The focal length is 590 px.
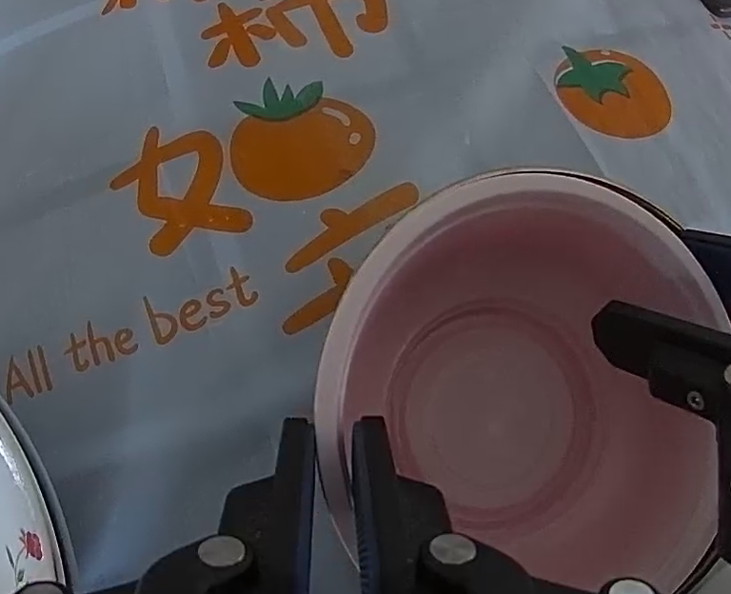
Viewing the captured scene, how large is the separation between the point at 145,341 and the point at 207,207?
5.6cm

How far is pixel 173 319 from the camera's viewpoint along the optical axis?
0.200m

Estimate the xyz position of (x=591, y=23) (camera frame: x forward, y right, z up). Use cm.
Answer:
(26.0, 11.8, 13.8)

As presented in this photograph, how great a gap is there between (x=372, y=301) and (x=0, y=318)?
6.19 inches

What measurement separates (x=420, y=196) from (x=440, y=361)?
73mm

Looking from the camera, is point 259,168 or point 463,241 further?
point 259,168

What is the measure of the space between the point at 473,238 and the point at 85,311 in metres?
0.142

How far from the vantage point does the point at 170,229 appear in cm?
21.1

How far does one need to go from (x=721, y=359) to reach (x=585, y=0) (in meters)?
0.233

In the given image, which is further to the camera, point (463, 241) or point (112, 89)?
point (112, 89)

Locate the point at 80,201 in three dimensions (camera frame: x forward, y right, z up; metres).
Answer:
(0.213, -0.114, 0.038)

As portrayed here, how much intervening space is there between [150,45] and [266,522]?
0.230 metres

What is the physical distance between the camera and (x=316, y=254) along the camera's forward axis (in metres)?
0.211

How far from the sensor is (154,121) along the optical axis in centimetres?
22.6

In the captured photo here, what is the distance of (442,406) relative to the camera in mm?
174

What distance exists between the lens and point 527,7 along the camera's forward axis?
0.259m

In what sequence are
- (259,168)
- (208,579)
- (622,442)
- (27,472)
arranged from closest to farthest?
(208,579)
(27,472)
(622,442)
(259,168)

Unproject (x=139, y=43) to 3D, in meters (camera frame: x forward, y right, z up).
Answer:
(0.239, -0.104, 0.118)

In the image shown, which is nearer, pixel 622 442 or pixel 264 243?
pixel 622 442

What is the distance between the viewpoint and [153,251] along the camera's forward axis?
208mm

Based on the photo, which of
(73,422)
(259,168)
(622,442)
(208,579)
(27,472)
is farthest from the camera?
(259,168)

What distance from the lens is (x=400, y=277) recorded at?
0.470ft

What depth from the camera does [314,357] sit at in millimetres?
199
